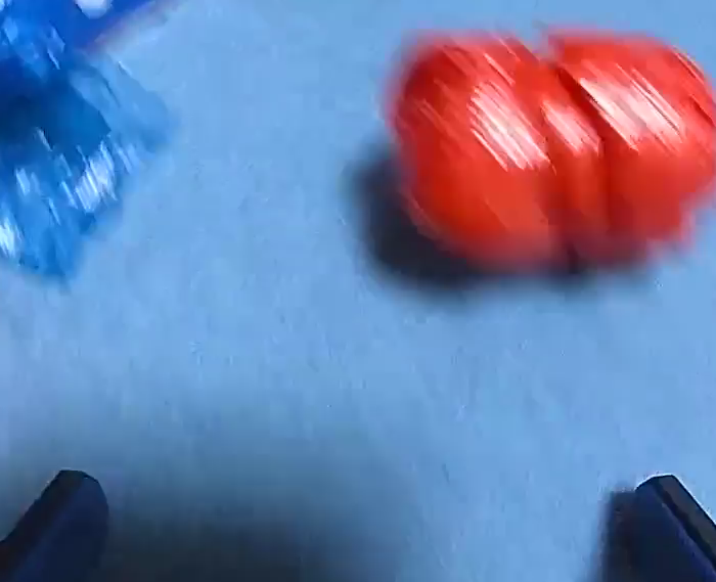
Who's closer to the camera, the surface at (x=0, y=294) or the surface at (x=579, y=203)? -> The surface at (x=579, y=203).
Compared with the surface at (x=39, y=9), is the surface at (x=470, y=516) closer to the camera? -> Yes.
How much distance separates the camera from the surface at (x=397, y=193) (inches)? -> 6.1 in.
